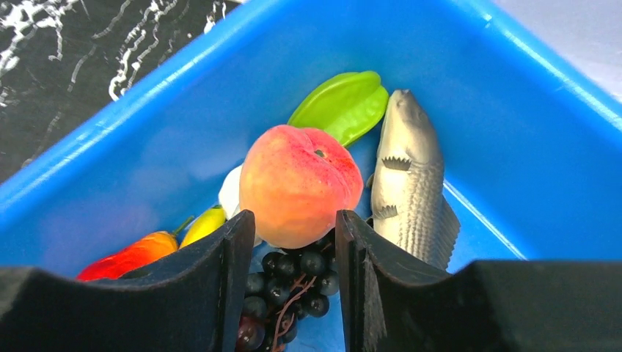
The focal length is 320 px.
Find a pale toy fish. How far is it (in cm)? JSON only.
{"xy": [415, 220], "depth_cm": 23.0}
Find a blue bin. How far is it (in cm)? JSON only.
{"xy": [527, 121], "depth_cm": 18.1}
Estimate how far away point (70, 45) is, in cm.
31.5
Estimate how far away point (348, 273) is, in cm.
11.5
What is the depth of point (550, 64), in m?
0.158
